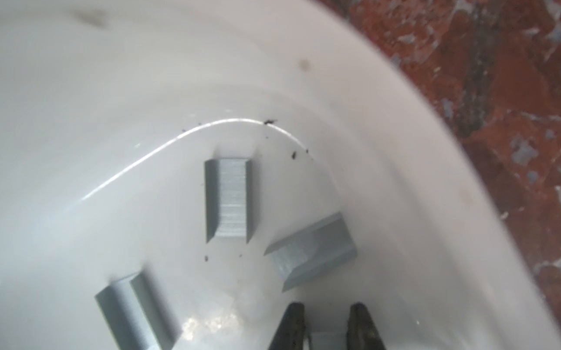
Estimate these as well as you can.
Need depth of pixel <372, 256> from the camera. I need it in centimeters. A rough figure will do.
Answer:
9 centimeters
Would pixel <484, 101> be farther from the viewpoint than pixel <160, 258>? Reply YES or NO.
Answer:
NO
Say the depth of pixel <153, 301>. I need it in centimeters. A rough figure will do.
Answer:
11 centimeters
